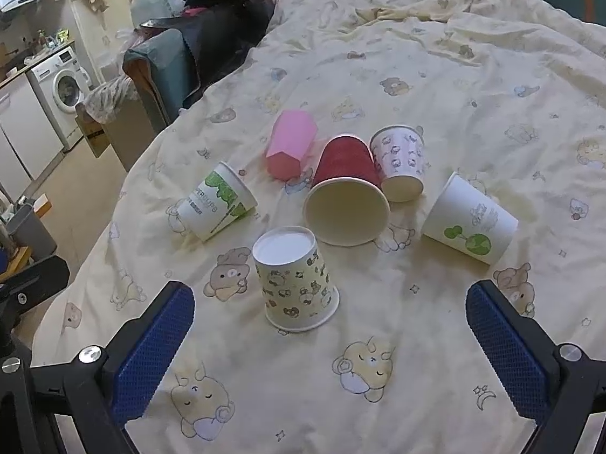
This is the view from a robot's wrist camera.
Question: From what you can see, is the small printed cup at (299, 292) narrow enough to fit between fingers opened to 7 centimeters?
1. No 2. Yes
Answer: 2. Yes

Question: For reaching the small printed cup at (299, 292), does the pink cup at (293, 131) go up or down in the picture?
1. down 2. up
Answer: 1. down

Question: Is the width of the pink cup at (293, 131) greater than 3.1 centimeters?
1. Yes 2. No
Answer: 1. Yes

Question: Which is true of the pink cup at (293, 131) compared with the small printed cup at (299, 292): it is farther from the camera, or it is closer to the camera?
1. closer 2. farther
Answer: 2. farther

